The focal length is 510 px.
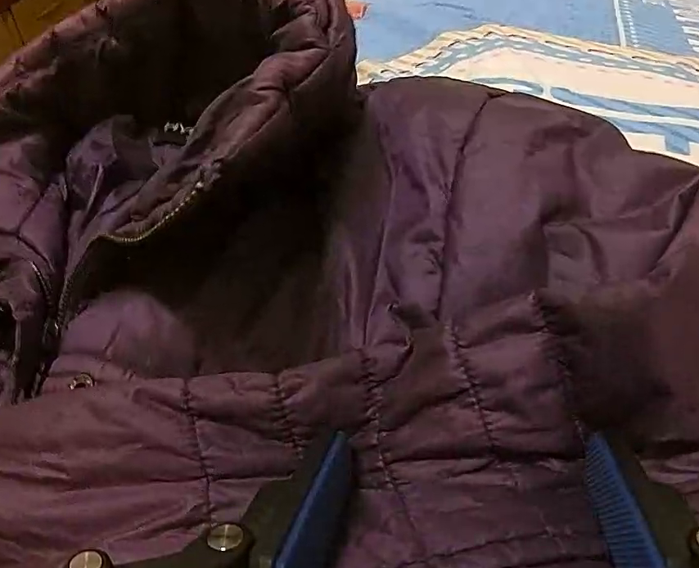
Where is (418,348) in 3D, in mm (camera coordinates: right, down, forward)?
(16, 15, 116)

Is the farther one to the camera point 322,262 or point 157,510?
point 322,262

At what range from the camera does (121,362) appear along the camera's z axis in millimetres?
144

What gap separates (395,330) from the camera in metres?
0.125

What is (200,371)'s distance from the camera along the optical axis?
13.7 cm

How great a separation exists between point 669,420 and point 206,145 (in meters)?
0.128

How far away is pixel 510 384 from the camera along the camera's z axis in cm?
10.5

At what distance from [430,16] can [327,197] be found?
28.0 centimetres

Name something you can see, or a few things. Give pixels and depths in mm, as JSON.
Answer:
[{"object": "jacket", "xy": [313, 319], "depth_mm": 139}]

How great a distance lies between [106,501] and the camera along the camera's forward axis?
116mm

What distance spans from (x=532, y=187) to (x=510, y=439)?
2.74 inches

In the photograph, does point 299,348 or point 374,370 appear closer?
point 374,370

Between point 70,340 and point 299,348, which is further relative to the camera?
point 70,340

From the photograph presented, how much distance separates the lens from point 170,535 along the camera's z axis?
108mm

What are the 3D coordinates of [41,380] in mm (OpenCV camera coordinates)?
(-117, 33, 160)

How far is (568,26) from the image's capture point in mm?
301

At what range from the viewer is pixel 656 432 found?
90 millimetres
